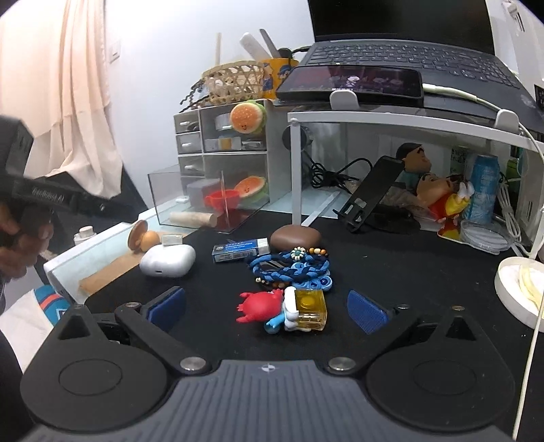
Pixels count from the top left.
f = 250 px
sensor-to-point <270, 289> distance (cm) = 21.0
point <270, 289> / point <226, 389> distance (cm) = 16.5
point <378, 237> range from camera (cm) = 29.3
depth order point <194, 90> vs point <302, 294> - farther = point <194, 90>
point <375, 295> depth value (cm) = 19.8
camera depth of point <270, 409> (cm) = 3.9
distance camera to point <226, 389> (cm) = 4.6
